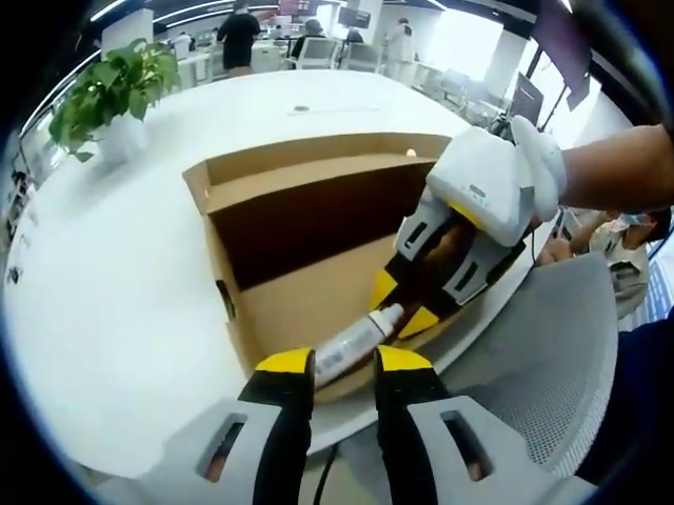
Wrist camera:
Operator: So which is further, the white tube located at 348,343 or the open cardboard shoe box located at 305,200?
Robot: open cardboard shoe box
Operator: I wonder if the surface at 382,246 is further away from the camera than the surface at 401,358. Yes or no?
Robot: Yes
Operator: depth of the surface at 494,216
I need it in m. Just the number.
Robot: 0.095
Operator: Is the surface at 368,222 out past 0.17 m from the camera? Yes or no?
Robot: Yes
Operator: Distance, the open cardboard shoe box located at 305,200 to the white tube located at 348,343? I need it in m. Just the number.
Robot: 0.133
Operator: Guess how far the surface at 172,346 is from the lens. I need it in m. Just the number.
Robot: 0.159
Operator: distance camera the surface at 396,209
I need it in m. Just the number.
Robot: 0.289
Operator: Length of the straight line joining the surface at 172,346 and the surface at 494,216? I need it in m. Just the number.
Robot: 0.287
